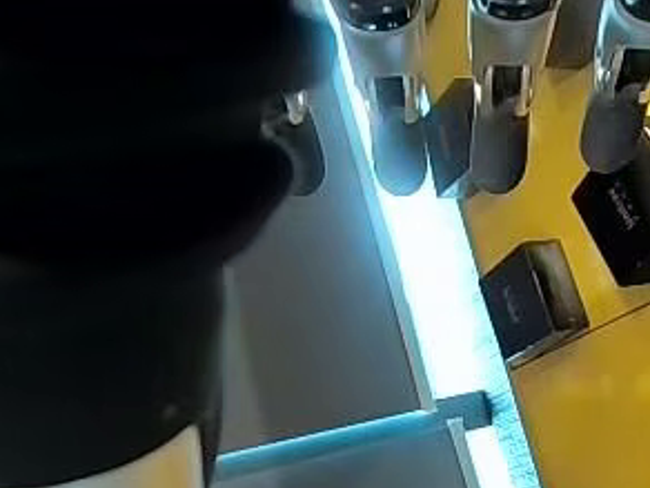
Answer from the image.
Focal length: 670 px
Operator: How far is the spot at (486,257) from the spot at (99,368)?
A. 109 cm
B. 45 cm
C. 70 cm
D. 29 cm
Robot: C
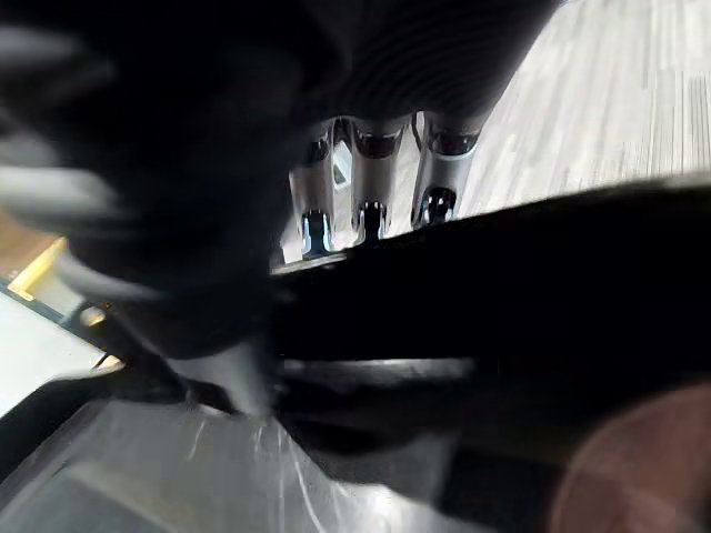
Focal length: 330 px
Operator: How far is the spot at (392,403) from the spot at (312,269)?
A. 4 cm
B. 7 cm
C. 2 cm
D. 1 cm
Robot: A
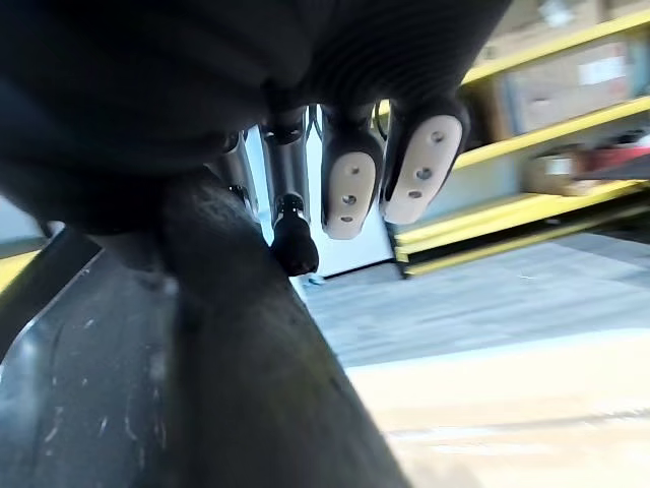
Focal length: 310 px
Operator: How far is the spot at (257,459) from the spot at (86,380)?
A. 7 cm
B. 3 cm
C. 4 cm
D. 12 cm
Robot: C
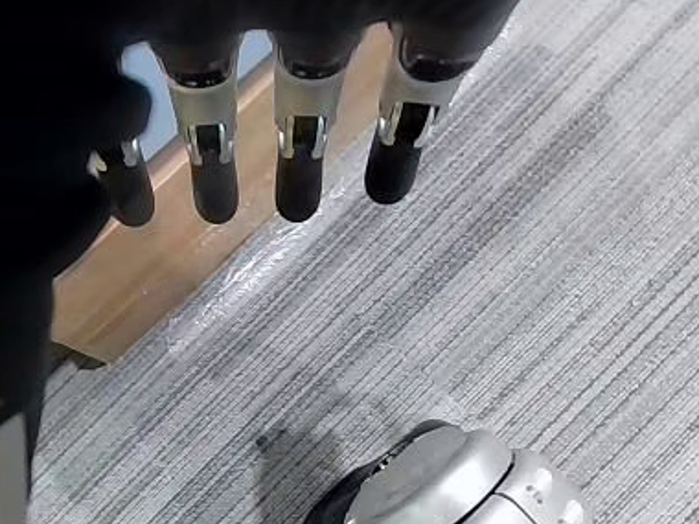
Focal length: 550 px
Operator: How far is the spot at (135,131) from the spot at (352,374)?
A. 220 cm
B. 51 cm
C. 106 cm
Robot: B
